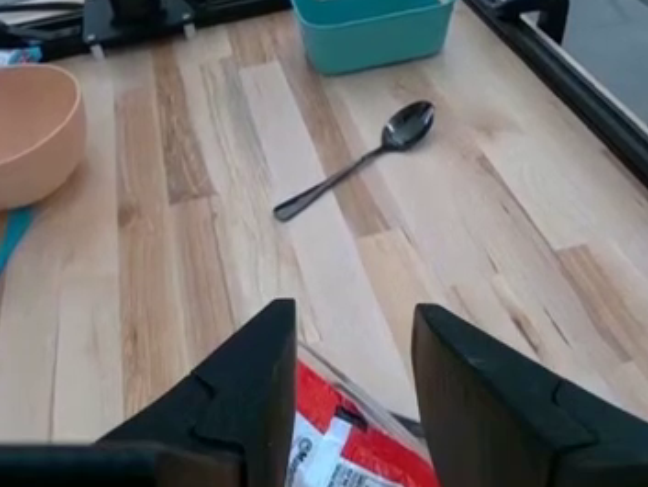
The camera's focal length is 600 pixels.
distance from camera to point (189, 219) (inches): 19
point (560, 223) / point (189, 219) distance (inches): 11
point (41, 414) distance to camera (inches): 14
depth to point (78, 208) (inches): 19
point (15, 13) distance from viewpoint (inches): 29
